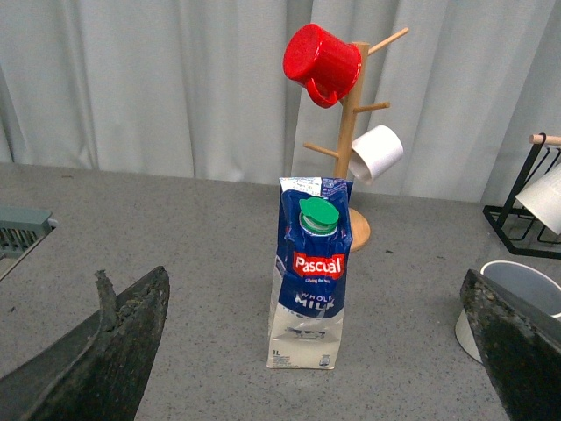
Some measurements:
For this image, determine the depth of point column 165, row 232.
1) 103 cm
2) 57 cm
2) 57 cm
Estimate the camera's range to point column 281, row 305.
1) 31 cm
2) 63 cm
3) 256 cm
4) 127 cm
1) 31 cm
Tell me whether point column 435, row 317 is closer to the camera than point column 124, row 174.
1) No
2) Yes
2) Yes
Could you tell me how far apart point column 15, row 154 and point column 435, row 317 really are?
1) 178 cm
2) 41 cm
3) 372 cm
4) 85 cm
4) 85 cm
